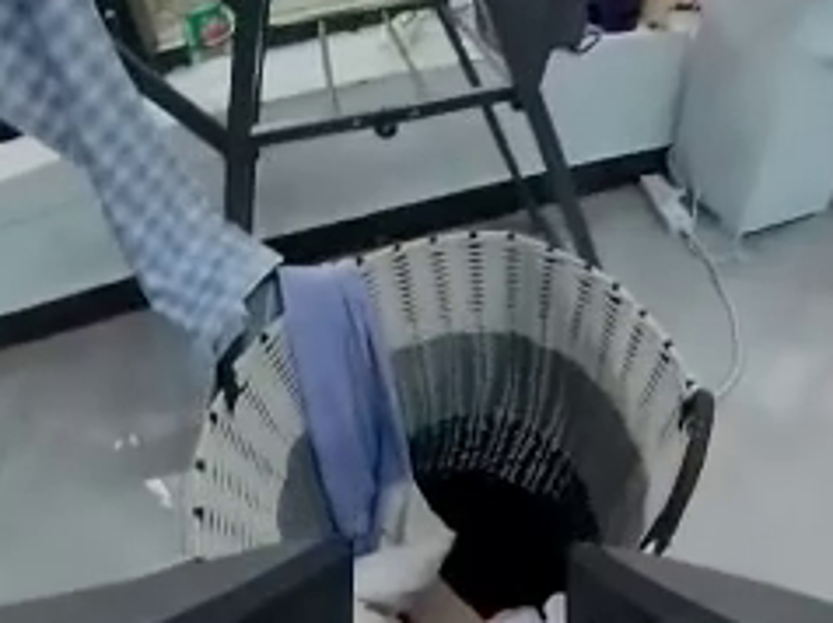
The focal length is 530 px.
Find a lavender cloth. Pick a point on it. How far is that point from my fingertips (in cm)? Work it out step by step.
Where the fingertips would meet: at (436, 541), depth ≈ 10.7 cm
Lavender cloth: at (362, 453), depth ≈ 57.1 cm
Ahead = object depth − fingertip depth = 57.1 − 10.7 = 46.4 cm
Right of the fingertips ≈ -11.3 cm
Down from the fingertips ≈ 12.6 cm
Straight-line distance = √(ahead² + right² + down²) = √(46.4² + (-11.3)² + 12.6²) = 49.4 cm
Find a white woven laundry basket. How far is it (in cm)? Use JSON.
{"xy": [540, 376], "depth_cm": 64.9}
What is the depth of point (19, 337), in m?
0.986
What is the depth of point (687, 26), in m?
1.030
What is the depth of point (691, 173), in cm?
119.0
